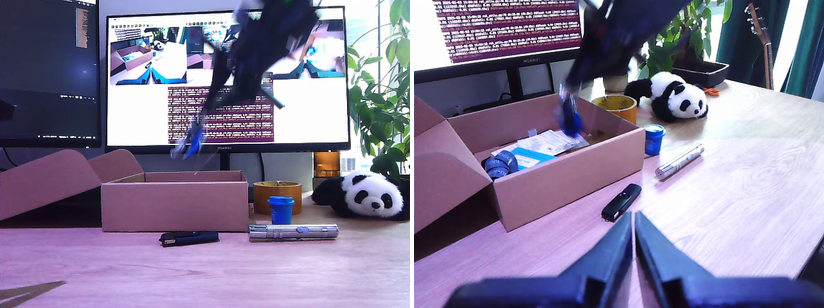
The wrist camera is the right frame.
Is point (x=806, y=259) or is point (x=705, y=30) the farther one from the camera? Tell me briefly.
The farther one is point (x=705, y=30).
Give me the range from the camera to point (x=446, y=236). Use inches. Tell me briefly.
It's roughly 12.2 in from the lens.
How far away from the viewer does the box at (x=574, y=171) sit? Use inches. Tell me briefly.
Roughly 13.2 in.
